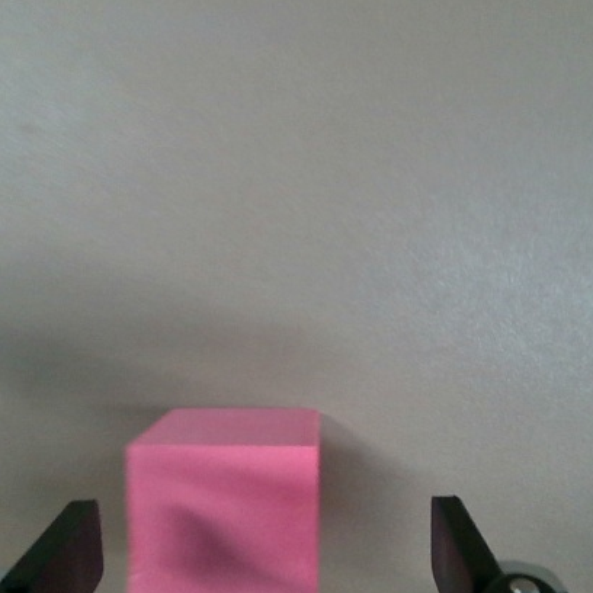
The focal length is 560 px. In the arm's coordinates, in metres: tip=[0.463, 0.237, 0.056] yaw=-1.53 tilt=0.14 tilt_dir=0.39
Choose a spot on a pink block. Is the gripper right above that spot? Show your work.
Pink block: pixel (221, 480)
Where the gripper would land: (268, 502)
Error right in the picture: about -0.014 m
Error up in the picture: about 0.008 m
Picture right, in the arm's axes = (cos(yaw), sin(yaw)) = (cos(-1.53), sin(-1.53)) = (0.041, -0.999)
Picture up, in the arm's axes = (-sin(yaw), cos(yaw)) = (0.999, 0.041)
Move = error right * picture right + error up * picture up = -0.014 * (0.041, -0.999) + 0.008 * (0.999, 0.041) = (0.007, 0.014) m
New position = tip + move = (0.463, 0.237) + (0.007, 0.014) = (0.470, 0.251) m
Length of the move = sqrt(0.007^2 + 0.014^2) = 0.016 m
Lined up (within 0.02 m)? 0.016 < 0.02, so yes
